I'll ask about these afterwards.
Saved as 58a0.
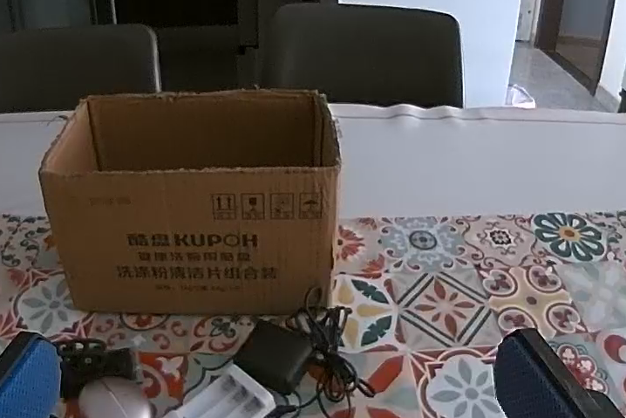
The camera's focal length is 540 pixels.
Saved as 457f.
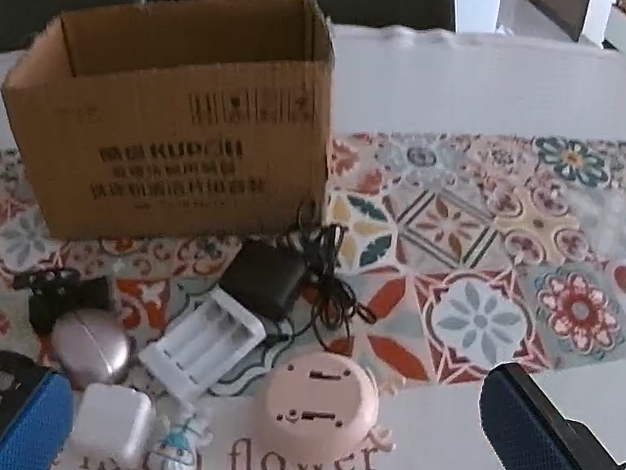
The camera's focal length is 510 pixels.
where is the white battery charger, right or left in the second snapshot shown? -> Left
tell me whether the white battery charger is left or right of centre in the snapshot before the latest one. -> Left
